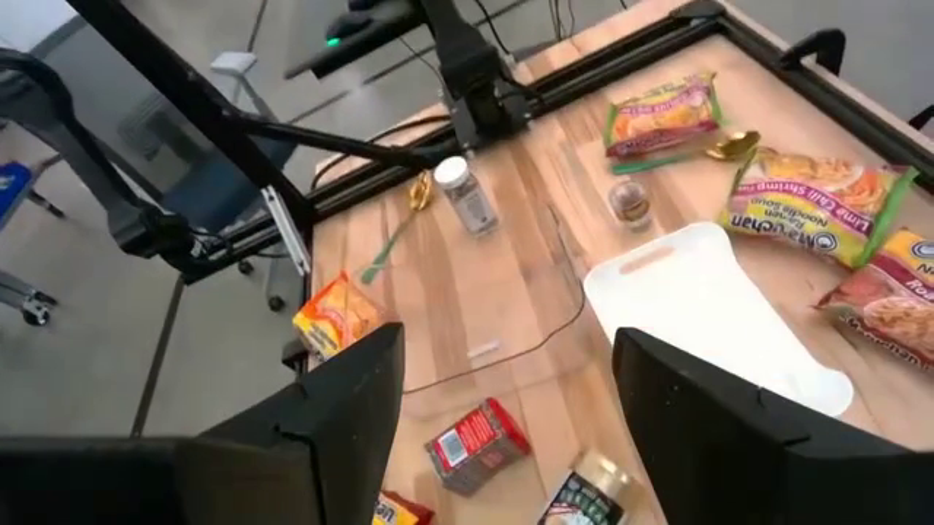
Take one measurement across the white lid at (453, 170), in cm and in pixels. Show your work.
Physical size ≈ 4.5 cm
Edges: (440, 184), (465, 159)
Size in the image = √((465 - 440)² + (184 - 159)²) = 35 px
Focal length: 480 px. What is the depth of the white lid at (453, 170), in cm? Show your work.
Distance = focal length × physical size / size in the image = 480 × 4.5 / 35 = 61.7 cm
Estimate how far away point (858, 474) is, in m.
0.05
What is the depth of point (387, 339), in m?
0.10
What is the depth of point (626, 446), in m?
0.44
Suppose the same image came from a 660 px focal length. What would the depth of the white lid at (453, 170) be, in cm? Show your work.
Distance = focal length × physical size / size in the image = 660 × 4.5 / 35 = 84.9 cm
